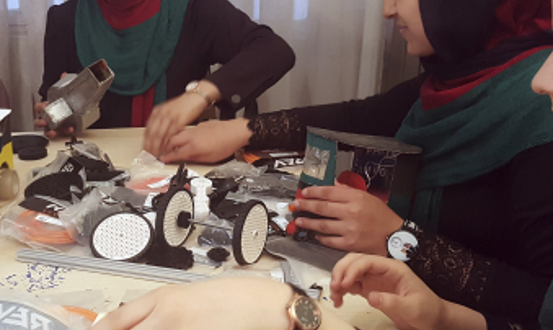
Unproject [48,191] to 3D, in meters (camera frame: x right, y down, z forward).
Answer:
(-0.40, 0.05, 1.08)

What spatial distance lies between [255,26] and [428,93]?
2.69 ft

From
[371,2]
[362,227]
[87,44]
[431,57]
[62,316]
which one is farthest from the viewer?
[371,2]

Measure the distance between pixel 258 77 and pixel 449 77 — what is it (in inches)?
25.7

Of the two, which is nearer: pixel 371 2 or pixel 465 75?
pixel 465 75

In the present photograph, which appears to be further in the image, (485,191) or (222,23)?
(222,23)

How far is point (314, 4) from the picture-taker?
2508mm

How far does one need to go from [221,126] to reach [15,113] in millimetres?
1339

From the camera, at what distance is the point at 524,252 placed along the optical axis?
1.05m

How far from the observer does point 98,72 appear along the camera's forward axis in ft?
4.82

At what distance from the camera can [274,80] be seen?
1813mm

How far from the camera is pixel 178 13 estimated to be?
1938 millimetres

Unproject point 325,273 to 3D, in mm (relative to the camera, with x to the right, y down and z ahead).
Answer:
(68, 155, 932)

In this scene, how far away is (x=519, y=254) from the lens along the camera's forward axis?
1.08 meters

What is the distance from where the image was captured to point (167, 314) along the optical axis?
1.65 feet

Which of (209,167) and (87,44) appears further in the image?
(87,44)

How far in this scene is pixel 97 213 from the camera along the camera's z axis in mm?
978

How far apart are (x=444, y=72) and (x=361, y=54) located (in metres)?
1.38

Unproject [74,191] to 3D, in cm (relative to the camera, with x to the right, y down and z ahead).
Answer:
(-35, 5, 109)

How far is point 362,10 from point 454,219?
1.57 metres

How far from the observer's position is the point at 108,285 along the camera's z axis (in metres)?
0.86

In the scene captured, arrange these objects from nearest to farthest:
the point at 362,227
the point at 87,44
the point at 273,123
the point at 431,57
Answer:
the point at 362,227
the point at 431,57
the point at 273,123
the point at 87,44

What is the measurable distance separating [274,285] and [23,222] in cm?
56
